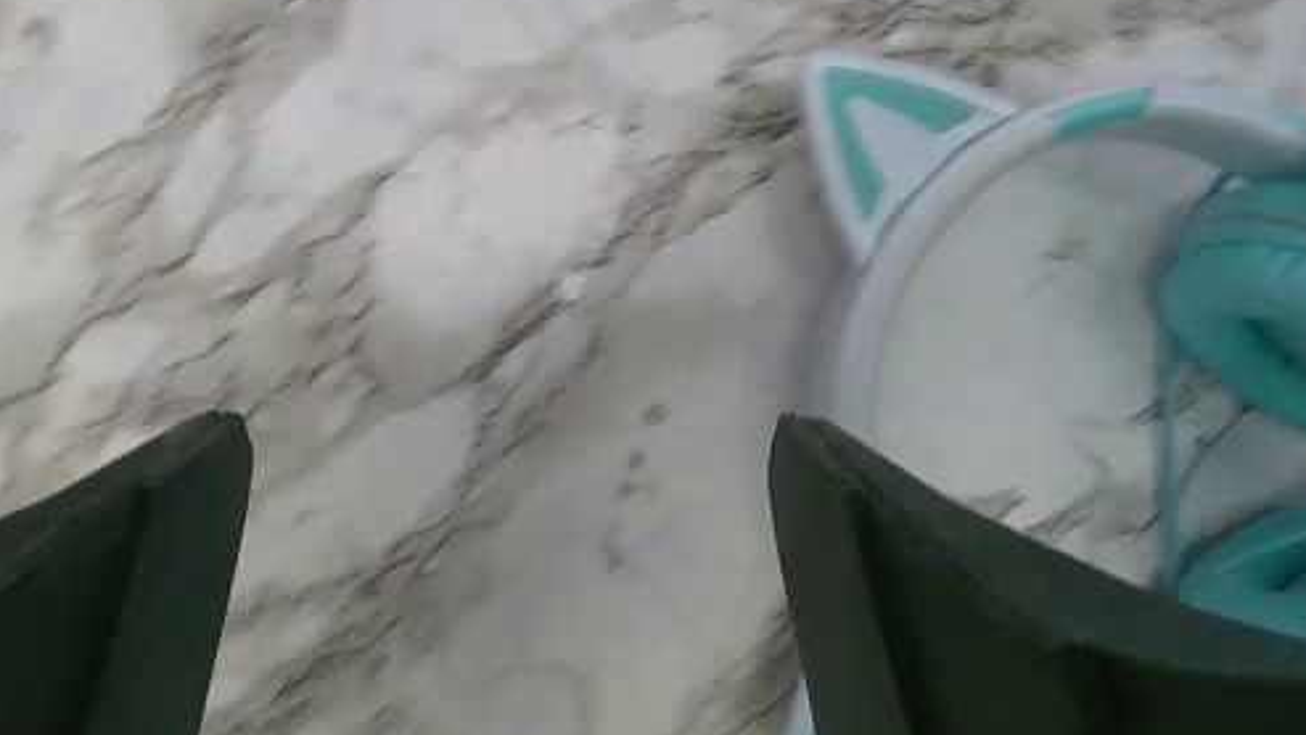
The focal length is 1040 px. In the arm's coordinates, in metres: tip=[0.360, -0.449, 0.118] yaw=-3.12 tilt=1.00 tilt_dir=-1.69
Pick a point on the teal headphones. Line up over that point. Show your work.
Teal headphones: pixel (1270, 297)
Spot straight below the gripper: (437, 437)
Error right in the picture ≈ 0.184 m
Error up in the picture ≈ 0.031 m
Picture right, in the arm's axes = (cos(yaw), sin(yaw)) = (cos(-3.12), sin(-3.12)) = (-1.000, -0.022)
Picture up, in the arm's axes = (-sin(yaw), cos(yaw)) = (0.022, -1.000)
Move = error right × picture right + error up × picture up = 0.184 × (-1.000, -0.022) + 0.031 × (0.022, -1.000) = (-0.183, -0.035) m
Target = tip + move = (0.360, -0.449) + (-0.183, -0.035) = (0.177, -0.484) m
Distance to move = √((-0.183)² + (-0.035)²) = 0.186 m
Lined up to begin with (within 0.02 m)? 0.186 ≥ 0.02, so no
